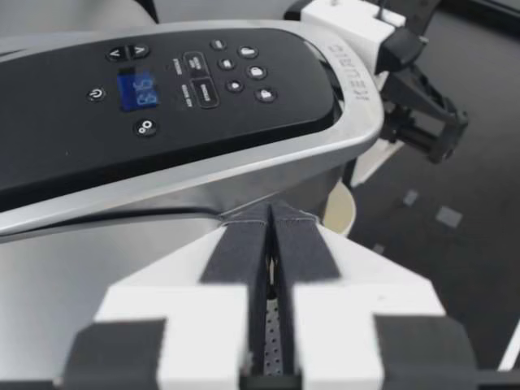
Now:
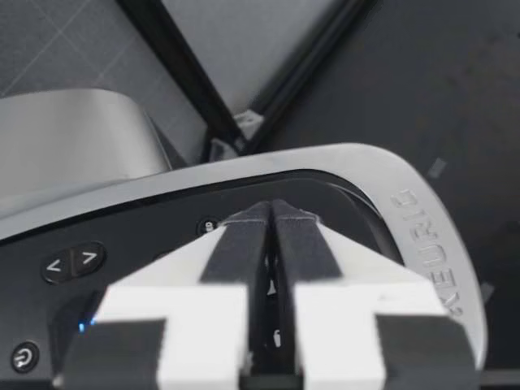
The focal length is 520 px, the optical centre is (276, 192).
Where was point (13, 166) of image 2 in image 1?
[69, 19]
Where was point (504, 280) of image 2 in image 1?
[392, 243]
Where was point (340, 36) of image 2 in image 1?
hidden
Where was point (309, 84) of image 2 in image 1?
hidden
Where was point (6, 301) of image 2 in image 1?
[79, 70]
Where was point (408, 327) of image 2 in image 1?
on the gripper
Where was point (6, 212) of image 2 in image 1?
[69, 35]
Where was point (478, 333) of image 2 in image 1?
[379, 109]
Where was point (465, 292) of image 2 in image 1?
[372, 90]
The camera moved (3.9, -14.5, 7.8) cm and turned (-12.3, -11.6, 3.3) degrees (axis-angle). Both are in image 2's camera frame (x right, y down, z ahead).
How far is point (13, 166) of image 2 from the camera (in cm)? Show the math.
Same point in image 1: (69, 19)
Lens distortion: small
Without the rotation = (69, 19) rotated by (12.3, 11.6, -3.3) degrees = (157, -91)
Parallax in y = -91 - 166 = -257 px
Pixels from centre = -91 - 192 = -283 px
Depth = (focal length * move down - pixels from centre * move ahead) / parallax = (520 * (-14.5) - (-283) * 7.8) / (-257) = (-7540 - (-2207.4)) / (-257) = -5332.6 / (-257) = 20.7 cm
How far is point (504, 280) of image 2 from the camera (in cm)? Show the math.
Same point in image 1: (392, 243)
Lens distortion: small
Without the rotation = (392, 243) rotated by (12.3, 11.6, -3.3) degrees = (510, 120)
Parallax in y = 120 - 280 = -160 px
Pixels from centre = 120 - 192 = -72 px
Depth = (focal length * move down - pixels from centre * move ahead) / parallax = (520 * (-14.5) - (-72) * 7.8) / (-160) = (-7540 - (-561.6)) / (-160) = -6978.4 / (-160) = 43.6 cm
